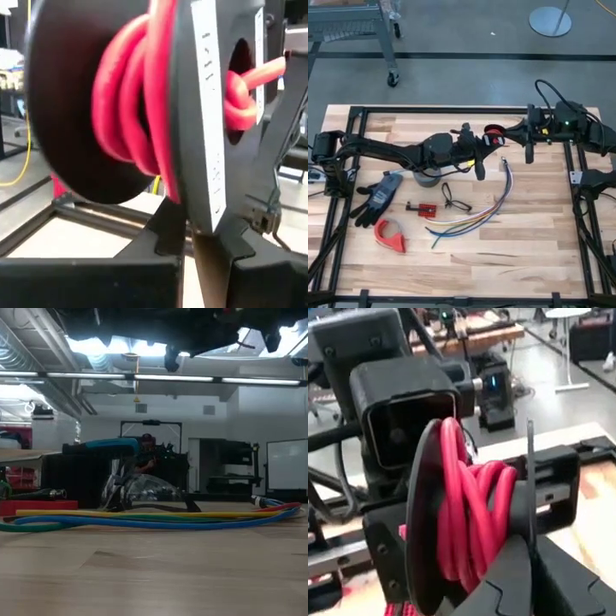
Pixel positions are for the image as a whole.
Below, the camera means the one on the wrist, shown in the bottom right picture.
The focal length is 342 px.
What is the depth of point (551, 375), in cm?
388.5
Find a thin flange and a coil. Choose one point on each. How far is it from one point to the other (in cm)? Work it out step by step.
Thin flange: at (528, 524), depth: about 10.3 cm
Coil: at (472, 515), depth: about 10.4 cm
Offset in the image plane: about 1.7 cm
Depth offset = 10.4 - 10.3 = 0.1 cm
Distance = sqrt(offset in the image plane^2 + depth offset^2) = sqrt(1.7^2 + 0.1^2) = 1.7 cm
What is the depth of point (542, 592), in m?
0.08
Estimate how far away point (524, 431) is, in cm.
280.0
